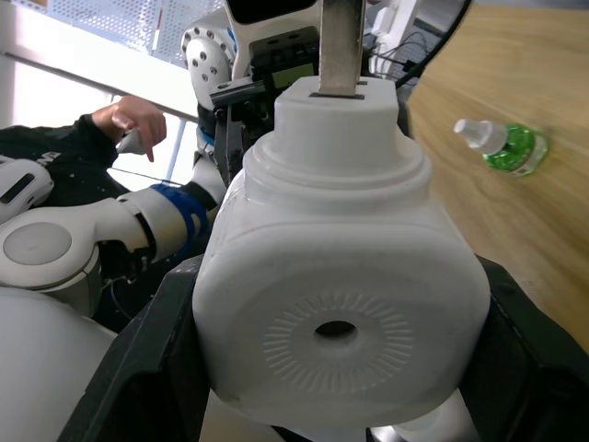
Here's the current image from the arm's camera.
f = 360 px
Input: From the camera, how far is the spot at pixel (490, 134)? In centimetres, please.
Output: The depth is 32.4 centimetres.
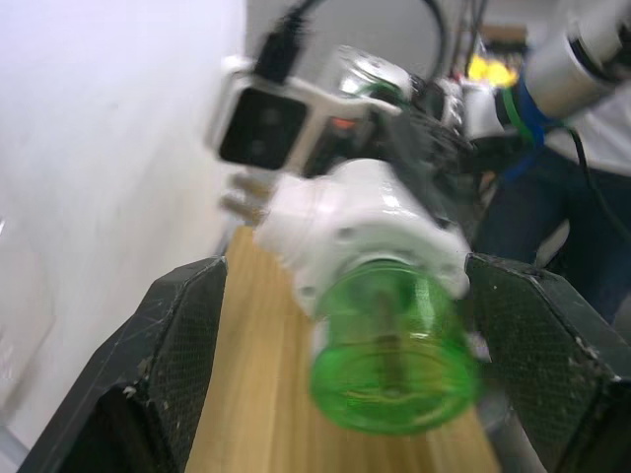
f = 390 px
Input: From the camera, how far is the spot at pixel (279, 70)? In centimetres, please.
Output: The depth is 17.4 centimetres.
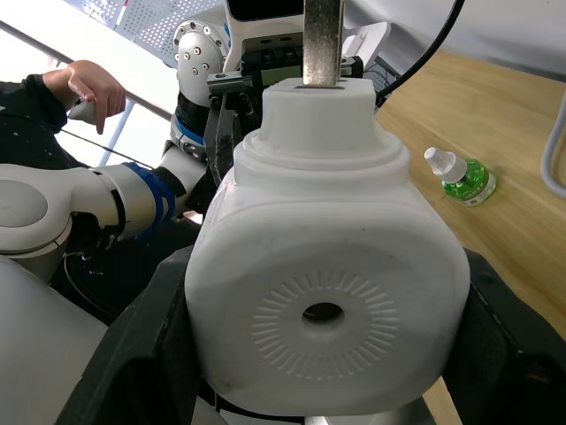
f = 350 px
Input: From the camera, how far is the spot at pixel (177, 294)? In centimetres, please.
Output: The depth is 6.9 centimetres.
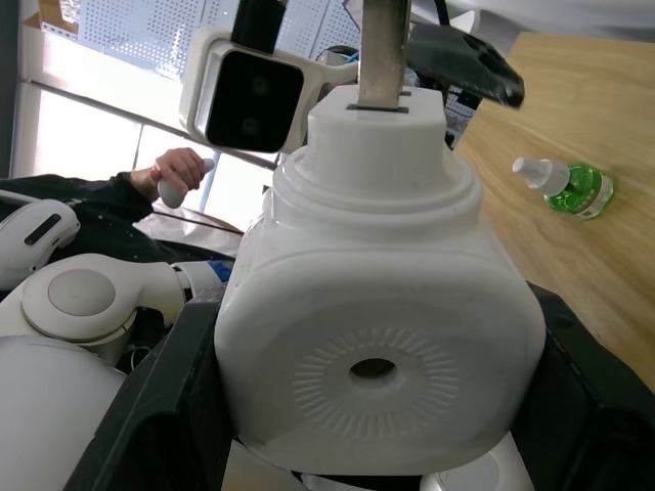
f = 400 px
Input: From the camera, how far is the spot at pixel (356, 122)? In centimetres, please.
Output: The depth is 6.0 centimetres.
